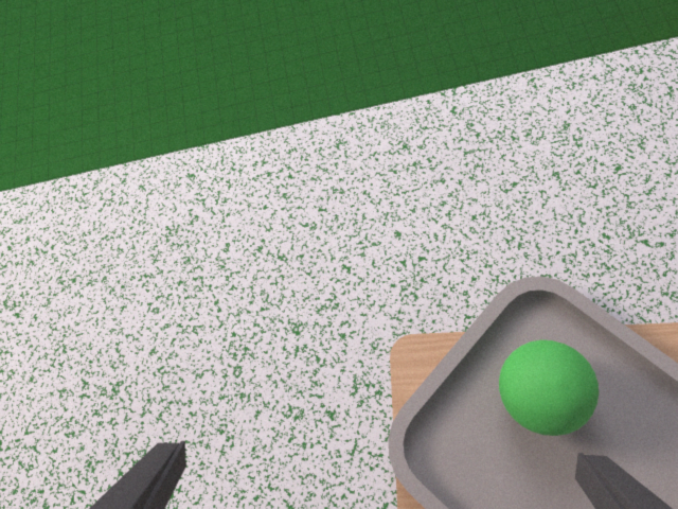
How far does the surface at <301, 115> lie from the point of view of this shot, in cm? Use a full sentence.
Measured from the camera, the surface at <301, 115> is 112.9 centimetres away.
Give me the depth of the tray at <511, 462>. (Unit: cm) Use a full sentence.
Measured from the camera, the tray at <511, 462> is 24.0 centimetres away.
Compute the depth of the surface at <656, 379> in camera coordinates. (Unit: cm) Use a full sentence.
The distance from the camera to the surface at <656, 379> is 24.3 centimetres.
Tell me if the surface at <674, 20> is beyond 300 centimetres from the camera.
Nope
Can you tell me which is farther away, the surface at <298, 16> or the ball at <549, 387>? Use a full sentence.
Of the surface at <298, 16> and the ball at <549, 387>, the more distant from the viewpoint is the surface at <298, 16>.
